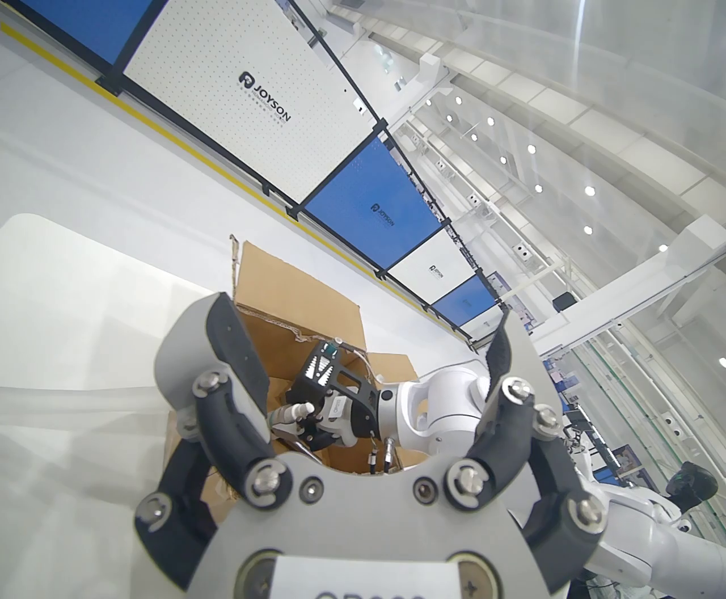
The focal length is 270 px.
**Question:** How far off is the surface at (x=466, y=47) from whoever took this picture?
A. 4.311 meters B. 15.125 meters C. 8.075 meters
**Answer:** C. 8.075 meters

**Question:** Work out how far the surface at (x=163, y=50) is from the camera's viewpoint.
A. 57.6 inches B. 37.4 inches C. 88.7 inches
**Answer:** A. 57.6 inches

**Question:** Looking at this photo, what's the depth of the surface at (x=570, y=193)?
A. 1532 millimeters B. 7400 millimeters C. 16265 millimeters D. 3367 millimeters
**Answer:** B. 7400 millimeters

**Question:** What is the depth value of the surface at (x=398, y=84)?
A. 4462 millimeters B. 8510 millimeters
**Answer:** B. 8510 millimeters

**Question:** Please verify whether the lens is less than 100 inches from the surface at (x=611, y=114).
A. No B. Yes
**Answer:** A. No

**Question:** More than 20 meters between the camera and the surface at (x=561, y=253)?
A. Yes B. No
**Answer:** B. No

